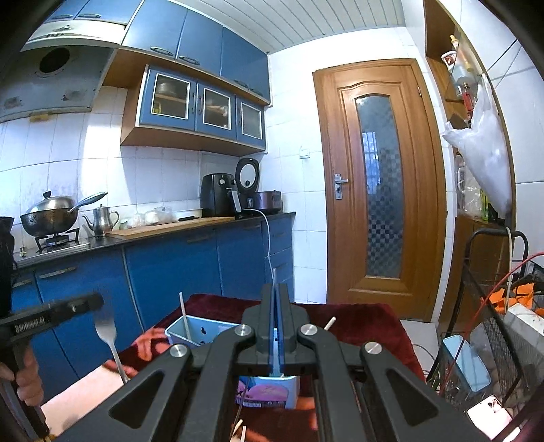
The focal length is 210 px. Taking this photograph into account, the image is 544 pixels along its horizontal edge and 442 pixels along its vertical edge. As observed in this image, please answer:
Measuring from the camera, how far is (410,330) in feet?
3.60

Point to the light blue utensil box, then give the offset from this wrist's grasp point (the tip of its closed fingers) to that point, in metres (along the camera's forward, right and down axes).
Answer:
(196,331), offset (0.173, -0.126, 0.120)

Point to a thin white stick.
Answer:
(275, 276)

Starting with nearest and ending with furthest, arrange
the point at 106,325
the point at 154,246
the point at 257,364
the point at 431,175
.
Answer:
1. the point at 257,364
2. the point at 106,325
3. the point at 154,246
4. the point at 431,175

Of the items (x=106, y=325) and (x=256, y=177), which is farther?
(x=256, y=177)

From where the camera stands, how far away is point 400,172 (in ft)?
3.71

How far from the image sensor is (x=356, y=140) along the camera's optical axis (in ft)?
4.06

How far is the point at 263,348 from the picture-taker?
7.2cm

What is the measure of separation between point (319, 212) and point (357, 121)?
2.418ft

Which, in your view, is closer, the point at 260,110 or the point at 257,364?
the point at 257,364

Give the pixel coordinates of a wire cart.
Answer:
(493, 323)

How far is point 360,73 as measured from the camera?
1.09 meters

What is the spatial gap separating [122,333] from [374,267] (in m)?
1.50

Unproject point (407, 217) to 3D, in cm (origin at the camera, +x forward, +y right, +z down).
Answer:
(115.3, 87.9, -12.5)

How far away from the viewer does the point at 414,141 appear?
3.357ft

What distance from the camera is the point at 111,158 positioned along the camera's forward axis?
0.89 meters

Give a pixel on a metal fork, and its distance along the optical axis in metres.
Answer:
[109, 340], 0.151 metres

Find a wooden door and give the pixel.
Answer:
(376, 187)

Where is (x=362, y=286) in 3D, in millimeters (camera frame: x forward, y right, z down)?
(1381, 653, 363)

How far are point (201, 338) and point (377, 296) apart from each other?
137.3cm

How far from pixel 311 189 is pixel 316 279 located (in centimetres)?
70.6

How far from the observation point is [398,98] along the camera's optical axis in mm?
1000
